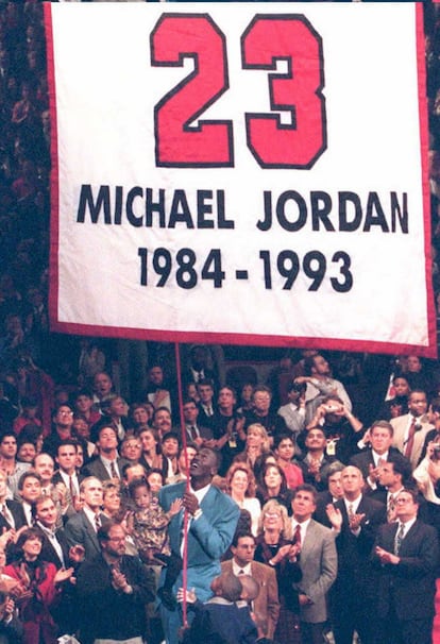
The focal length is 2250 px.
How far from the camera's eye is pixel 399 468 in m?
18.1

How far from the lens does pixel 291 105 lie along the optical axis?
17500mm

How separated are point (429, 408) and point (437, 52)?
17.5ft

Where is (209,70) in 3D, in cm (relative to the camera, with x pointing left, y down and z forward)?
(8, -193, 1728)

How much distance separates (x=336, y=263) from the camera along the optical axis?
56.7ft

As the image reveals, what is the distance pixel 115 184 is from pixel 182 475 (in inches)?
101

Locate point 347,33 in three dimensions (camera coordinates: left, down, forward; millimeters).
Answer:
(-978, -2223, 17359)

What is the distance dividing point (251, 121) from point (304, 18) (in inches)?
36.0

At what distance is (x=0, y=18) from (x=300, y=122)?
8.78 metres

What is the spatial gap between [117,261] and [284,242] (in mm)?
1290

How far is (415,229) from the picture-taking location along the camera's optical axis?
17484mm

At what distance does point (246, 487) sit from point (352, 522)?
893mm

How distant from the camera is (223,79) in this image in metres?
17.3

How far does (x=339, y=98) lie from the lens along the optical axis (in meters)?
17.4

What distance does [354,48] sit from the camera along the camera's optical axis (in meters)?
17.4

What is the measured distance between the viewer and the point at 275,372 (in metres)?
20.5

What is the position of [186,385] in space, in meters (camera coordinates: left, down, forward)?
(0.30, 0.56, 20.00)

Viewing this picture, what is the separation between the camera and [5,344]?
20922 mm
